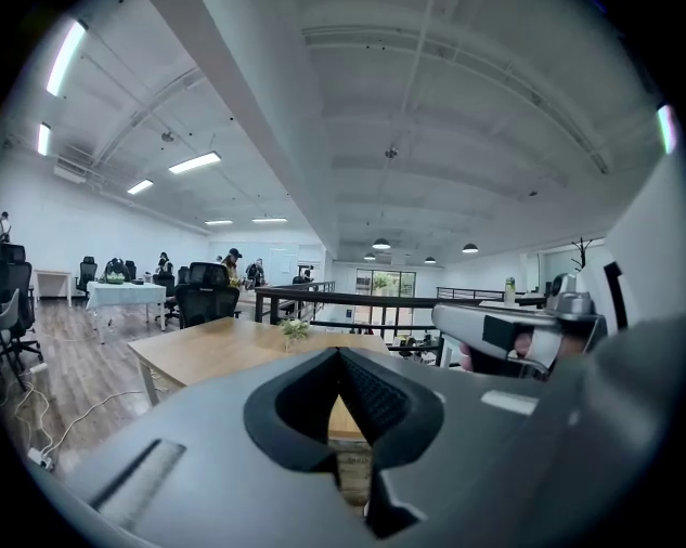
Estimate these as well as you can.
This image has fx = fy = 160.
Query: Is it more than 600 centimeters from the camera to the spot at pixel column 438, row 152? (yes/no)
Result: No
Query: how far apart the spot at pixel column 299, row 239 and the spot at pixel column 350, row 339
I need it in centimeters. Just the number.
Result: 537.2
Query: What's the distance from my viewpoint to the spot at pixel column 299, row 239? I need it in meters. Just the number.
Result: 5.845
